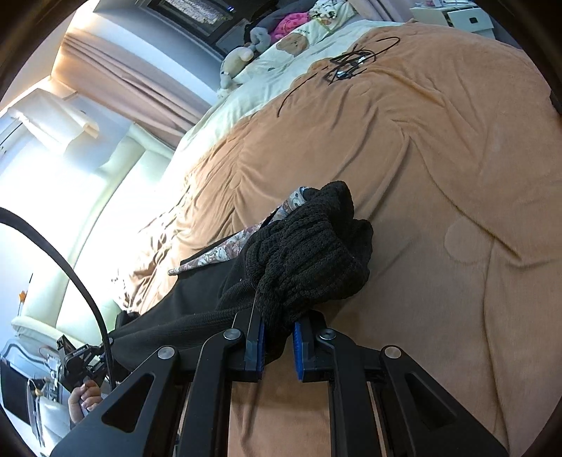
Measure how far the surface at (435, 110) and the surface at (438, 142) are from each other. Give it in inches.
Around 2.3 inches
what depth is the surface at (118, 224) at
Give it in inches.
Around 40.5 inches
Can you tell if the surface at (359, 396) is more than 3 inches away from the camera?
No
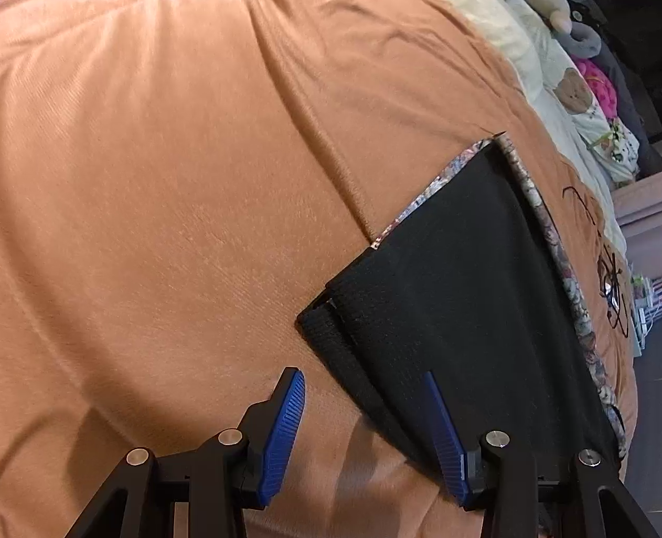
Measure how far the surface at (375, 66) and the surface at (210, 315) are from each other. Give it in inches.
Around 9.7 inches
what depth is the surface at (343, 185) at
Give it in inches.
Around 7.3 inches
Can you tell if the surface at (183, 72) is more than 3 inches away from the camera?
Yes
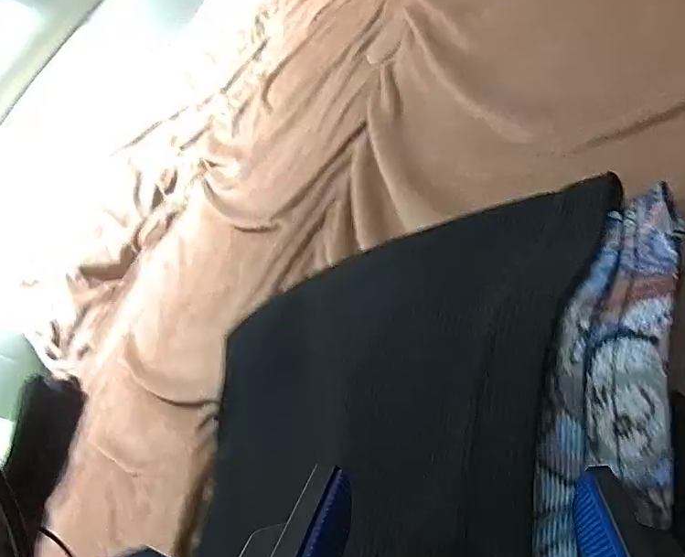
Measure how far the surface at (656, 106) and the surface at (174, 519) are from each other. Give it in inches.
Around 15.5 inches
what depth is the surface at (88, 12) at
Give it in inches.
Around 49.2 inches
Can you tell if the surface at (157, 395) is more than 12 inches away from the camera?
Yes
